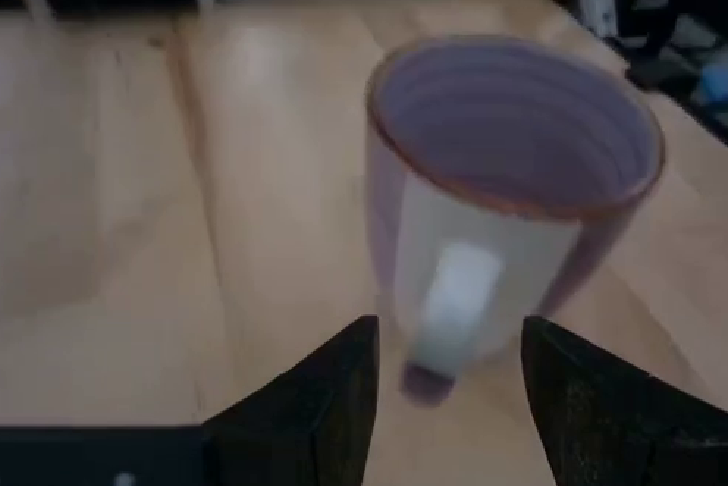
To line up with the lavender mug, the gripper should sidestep right.
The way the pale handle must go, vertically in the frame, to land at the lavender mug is up.
